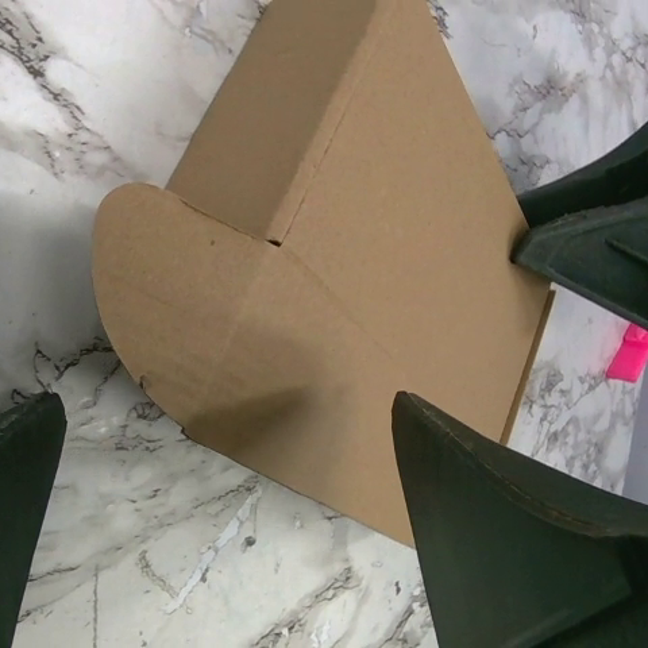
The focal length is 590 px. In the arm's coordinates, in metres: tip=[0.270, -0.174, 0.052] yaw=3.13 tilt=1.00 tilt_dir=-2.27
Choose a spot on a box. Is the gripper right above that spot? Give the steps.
Box: pixel (309, 286)
Going straight down, the gripper lands at: (225, 404)
Offset right in the image ~ 0.021 m
Offset up in the image ~ 0.029 m
Image right, in the arm's axes = (cos(yaw), sin(yaw)) = (cos(3.13), sin(3.13)) = (-1.000, 0.012)
Image up, in the arm's axes = (-sin(yaw), cos(yaw)) = (-0.012, -1.000)
Move = offset right * image right + offset up * image up = 0.021 * (-1.000, 0.012) + 0.029 * (-0.012, -1.000) = (-0.021, -0.029) m
Goal = tip + move = (0.270, -0.174) + (-0.021, -0.029) = (0.249, -0.203) m
Length of the move = sqrt((-0.021)**2 + (-0.029)**2) = 0.036 m
Lined up (within 0.02 m)? 0.036 >= 0.02, so no
